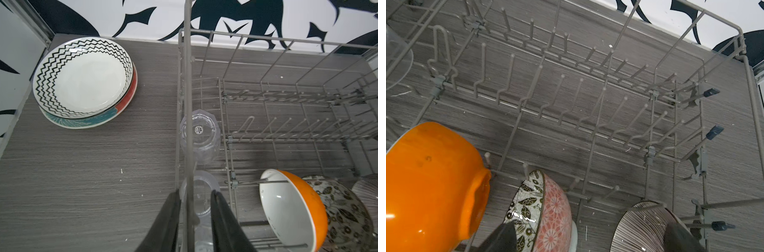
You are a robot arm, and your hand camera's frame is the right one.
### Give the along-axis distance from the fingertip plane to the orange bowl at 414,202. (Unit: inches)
1.4

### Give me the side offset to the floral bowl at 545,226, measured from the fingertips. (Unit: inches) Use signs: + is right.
-1.5

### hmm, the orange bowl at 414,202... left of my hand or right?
left

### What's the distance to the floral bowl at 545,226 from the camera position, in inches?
6.3

